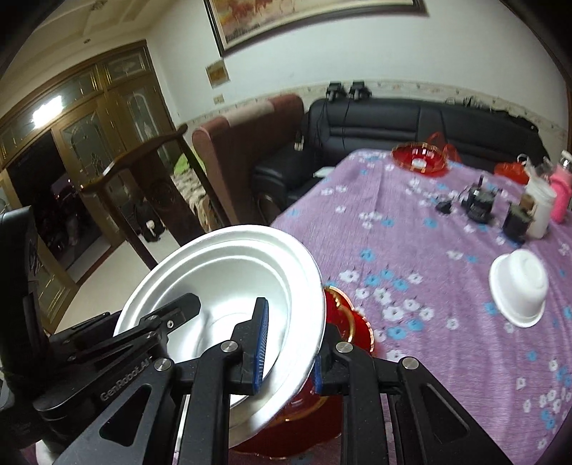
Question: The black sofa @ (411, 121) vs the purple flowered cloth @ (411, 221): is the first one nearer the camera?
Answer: No.

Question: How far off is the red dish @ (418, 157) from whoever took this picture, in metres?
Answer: 0.516 metres.

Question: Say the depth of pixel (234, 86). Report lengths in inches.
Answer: 70.9 inches.

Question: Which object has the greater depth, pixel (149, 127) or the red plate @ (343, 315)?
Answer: Pixel (149, 127).

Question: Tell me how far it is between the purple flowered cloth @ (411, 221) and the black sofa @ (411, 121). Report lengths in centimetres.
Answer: 115.3 centimetres.

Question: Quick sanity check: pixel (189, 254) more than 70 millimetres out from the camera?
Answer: Yes.

